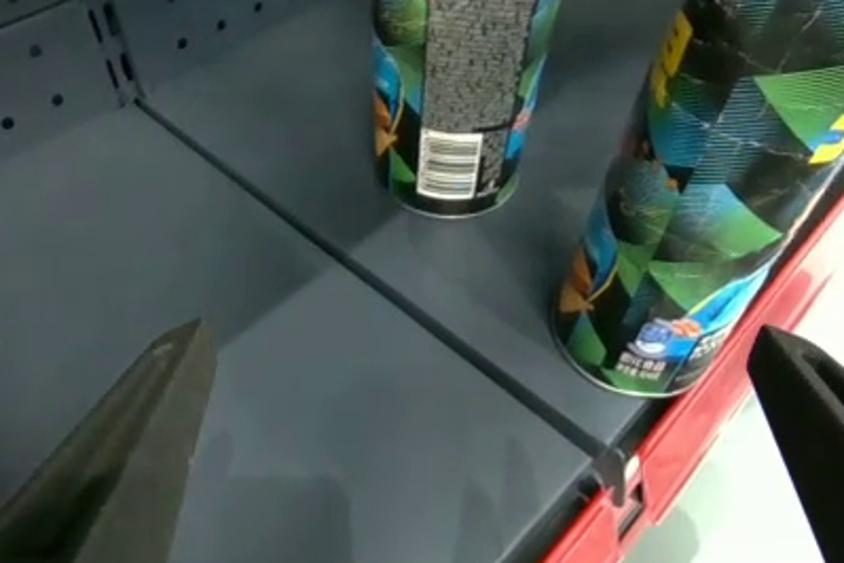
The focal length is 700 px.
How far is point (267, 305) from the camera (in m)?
0.285
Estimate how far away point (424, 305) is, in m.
0.290
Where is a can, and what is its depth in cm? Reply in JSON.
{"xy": [462, 34], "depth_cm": 25.0}
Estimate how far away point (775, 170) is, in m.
0.180
